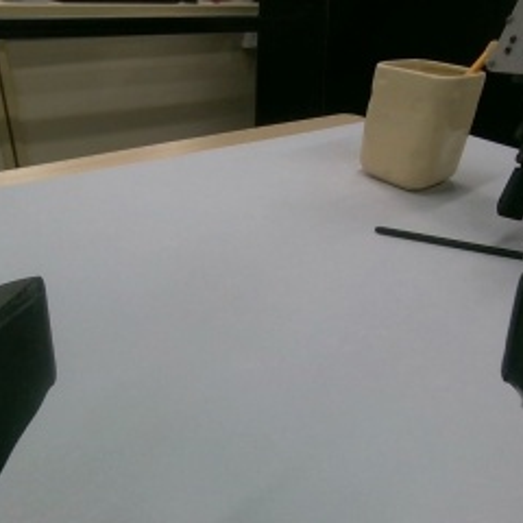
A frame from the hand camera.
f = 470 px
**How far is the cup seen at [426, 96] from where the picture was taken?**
About 16.7 inches.

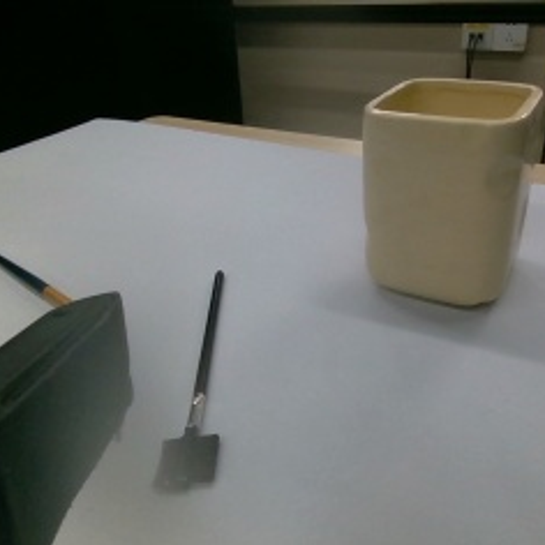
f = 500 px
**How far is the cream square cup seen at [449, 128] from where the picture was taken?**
About 9.2 inches.

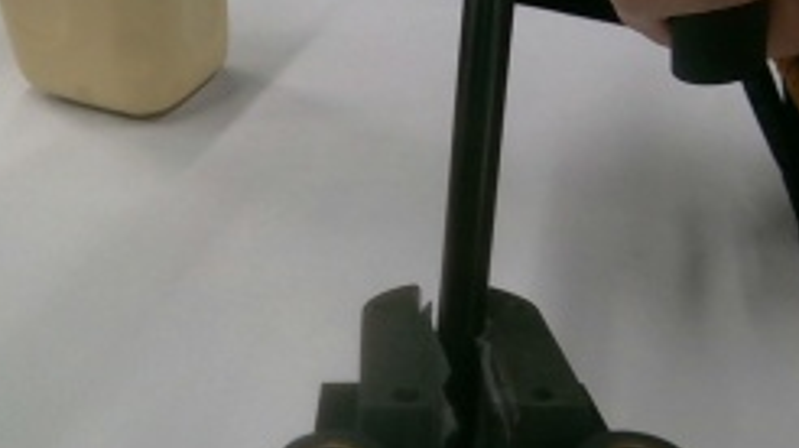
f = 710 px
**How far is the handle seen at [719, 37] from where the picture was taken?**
About 7.0 inches.

